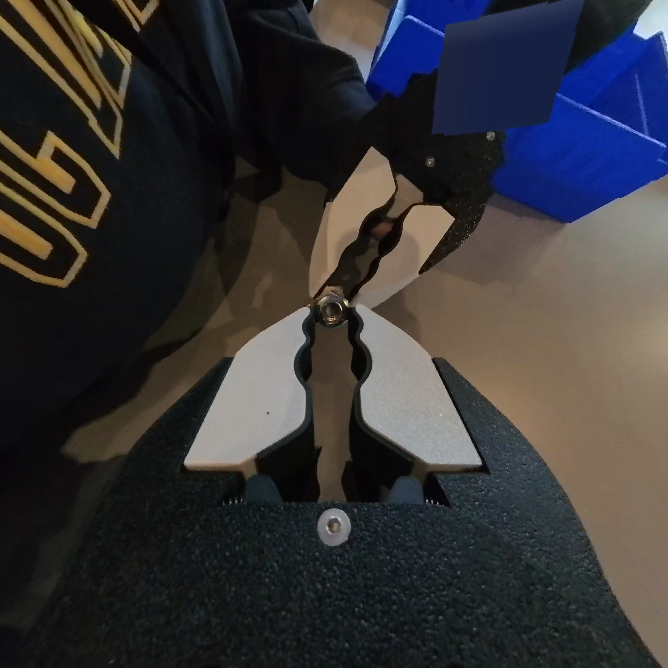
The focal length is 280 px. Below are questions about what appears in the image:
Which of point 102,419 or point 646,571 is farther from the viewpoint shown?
point 646,571

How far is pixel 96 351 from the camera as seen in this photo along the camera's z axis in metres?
0.14

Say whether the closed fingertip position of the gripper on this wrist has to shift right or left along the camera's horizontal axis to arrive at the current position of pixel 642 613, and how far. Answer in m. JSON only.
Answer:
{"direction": "right", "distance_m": 0.243}

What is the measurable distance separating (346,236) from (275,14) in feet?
0.69

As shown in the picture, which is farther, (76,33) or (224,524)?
(76,33)

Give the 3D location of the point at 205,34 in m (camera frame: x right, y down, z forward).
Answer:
(-0.072, -0.167, 0.156)

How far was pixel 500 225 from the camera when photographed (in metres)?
0.31

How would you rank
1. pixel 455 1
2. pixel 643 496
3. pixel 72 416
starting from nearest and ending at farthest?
pixel 72 416
pixel 643 496
pixel 455 1

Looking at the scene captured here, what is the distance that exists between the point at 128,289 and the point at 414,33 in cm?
27.3

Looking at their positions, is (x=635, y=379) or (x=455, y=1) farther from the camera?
(x=455, y=1)

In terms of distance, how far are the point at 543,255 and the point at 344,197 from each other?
276mm

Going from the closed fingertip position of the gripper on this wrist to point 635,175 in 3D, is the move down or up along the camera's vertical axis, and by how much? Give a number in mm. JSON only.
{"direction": "up", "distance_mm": 138}

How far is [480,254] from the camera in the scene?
0.965ft

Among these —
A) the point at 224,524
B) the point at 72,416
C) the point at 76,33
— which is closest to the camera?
the point at 224,524

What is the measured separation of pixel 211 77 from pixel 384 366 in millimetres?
197

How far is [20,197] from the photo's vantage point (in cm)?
8.9

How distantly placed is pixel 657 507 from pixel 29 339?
0.46 meters

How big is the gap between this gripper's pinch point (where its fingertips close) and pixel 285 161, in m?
0.20

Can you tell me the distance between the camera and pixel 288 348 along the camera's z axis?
98mm

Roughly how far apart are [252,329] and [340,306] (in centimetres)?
10.5

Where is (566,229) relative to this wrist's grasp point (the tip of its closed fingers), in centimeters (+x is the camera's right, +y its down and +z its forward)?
(28.0, -11.5, 19.4)

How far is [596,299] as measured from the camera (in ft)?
1.03

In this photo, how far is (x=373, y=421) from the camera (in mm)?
72

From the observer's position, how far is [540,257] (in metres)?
0.31

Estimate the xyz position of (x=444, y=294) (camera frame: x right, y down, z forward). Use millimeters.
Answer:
(106, -38, 269)

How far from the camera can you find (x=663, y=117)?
27.8 centimetres

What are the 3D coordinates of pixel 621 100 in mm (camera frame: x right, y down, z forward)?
(337, -273, 328)
